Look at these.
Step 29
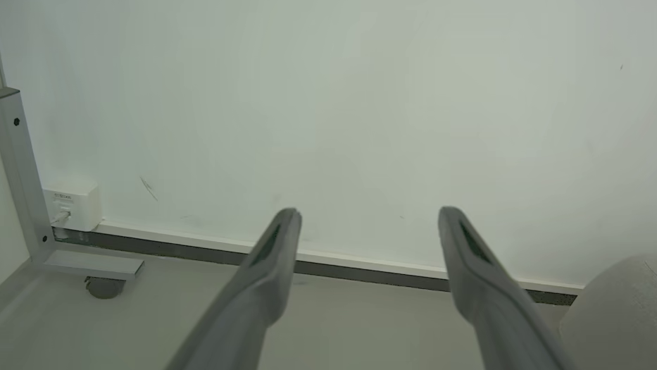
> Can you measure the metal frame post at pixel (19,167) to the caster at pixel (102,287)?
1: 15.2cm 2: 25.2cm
2
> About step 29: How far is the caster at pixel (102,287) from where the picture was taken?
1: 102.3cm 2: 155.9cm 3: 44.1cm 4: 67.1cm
4
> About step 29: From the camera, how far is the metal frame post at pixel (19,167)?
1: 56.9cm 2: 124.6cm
1
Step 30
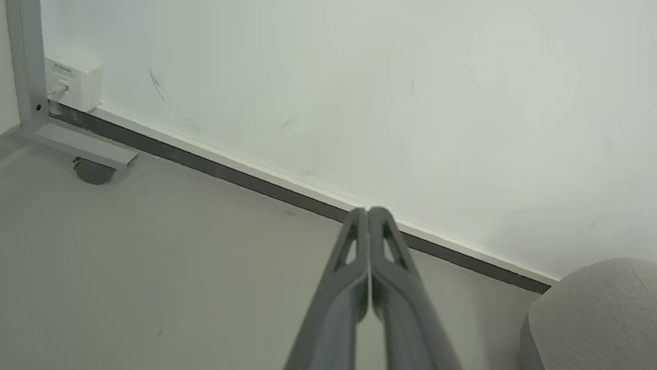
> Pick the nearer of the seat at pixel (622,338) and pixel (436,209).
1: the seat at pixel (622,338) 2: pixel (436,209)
1
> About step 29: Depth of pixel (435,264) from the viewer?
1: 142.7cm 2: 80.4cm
2
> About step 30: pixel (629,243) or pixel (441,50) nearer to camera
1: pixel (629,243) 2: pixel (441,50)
2
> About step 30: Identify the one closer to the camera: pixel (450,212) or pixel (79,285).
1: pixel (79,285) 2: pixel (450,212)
1
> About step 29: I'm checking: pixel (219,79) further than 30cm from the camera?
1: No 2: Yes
2
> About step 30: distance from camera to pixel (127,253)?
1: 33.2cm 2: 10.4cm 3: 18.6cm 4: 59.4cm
4
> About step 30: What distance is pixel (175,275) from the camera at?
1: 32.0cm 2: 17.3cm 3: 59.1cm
3
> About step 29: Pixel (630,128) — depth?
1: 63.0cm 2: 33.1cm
1
